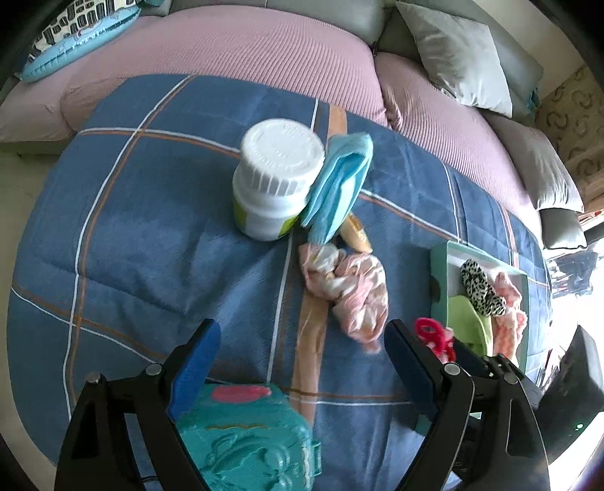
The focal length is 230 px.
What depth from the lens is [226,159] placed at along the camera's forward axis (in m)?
0.207

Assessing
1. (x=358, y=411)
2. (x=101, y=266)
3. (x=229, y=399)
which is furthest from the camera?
(x=358, y=411)

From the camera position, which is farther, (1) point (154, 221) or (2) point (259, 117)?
(2) point (259, 117)

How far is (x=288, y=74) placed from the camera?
0.955ft

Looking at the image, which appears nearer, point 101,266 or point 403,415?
point 101,266

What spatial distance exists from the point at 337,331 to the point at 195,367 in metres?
0.142

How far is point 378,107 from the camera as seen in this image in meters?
0.353

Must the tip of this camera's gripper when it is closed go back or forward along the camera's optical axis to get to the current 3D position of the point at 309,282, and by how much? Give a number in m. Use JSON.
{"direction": "forward", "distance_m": 0.063}

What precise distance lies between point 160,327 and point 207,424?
0.101 m

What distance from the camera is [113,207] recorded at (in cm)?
15.9

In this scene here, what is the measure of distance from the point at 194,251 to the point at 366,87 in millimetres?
424

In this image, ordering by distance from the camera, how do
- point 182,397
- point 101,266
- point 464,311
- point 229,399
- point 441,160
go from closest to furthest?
point 182,397
point 229,399
point 101,266
point 464,311
point 441,160

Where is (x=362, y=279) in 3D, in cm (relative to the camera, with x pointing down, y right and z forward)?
(1.7, 5.3, 19.3)

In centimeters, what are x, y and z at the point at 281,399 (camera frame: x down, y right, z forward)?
(9.4, -1.3, 13.7)

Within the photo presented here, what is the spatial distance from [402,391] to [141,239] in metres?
0.295

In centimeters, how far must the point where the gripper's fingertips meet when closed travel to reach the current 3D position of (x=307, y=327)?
6.8

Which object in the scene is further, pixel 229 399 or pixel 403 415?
pixel 403 415

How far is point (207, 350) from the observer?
9.6cm

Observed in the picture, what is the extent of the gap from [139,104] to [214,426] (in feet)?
1.134

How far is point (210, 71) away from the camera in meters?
0.256

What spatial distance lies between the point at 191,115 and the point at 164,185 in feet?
0.337

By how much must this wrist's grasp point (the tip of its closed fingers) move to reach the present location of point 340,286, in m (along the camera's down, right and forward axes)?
(-0.013, 0.032, 0.056)

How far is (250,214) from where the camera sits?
0.157 m

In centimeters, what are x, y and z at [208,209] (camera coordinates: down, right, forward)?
(-4.5, -8.2, 19.2)

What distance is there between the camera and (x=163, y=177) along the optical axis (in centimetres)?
18.2

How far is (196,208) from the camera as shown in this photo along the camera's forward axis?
0.618 feet

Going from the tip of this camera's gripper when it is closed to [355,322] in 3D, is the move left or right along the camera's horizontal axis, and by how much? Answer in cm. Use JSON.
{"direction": "right", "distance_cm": 4.5}
